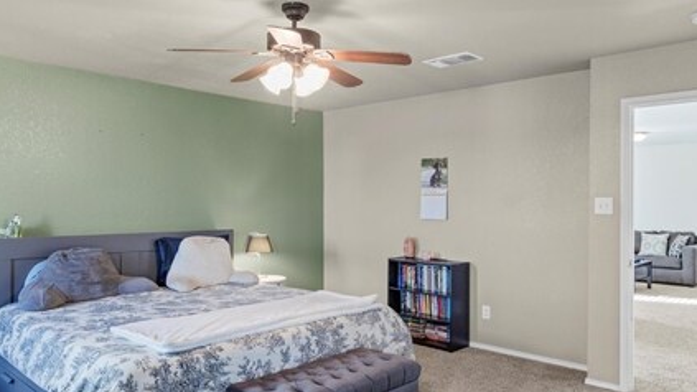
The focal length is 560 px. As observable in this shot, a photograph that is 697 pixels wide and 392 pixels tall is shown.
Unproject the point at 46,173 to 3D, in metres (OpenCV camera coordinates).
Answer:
(-2.37, -0.17, 4.50)

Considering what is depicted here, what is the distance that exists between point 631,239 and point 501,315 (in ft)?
4.90

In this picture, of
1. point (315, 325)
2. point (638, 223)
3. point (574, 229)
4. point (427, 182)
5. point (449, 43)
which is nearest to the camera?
point (315, 325)

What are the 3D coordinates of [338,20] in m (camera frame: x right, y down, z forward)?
(-0.06, -1.04, 3.40)

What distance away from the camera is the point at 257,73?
3173mm

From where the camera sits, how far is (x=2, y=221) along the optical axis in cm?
428

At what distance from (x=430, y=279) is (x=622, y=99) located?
2.35 m

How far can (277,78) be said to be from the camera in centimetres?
306

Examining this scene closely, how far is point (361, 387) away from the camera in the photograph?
8.99 ft

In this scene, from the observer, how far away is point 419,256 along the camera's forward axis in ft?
18.9

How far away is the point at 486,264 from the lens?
17.3ft

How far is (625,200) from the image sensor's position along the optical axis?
403 centimetres

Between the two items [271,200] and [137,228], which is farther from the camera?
[271,200]

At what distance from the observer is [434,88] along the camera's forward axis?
5.38 metres

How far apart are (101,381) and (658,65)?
3.95 meters

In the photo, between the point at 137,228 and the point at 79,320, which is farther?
the point at 137,228

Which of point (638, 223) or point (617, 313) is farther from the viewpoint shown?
point (638, 223)

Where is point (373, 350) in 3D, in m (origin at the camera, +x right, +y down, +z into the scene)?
(0.15, 0.93, 3.35)

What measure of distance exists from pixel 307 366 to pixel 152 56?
8.62 feet

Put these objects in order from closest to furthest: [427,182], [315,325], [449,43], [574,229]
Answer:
[315,325] → [449,43] → [574,229] → [427,182]

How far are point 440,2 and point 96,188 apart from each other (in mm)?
3254

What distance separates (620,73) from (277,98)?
3.25 meters

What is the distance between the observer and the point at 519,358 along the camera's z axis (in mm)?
4915
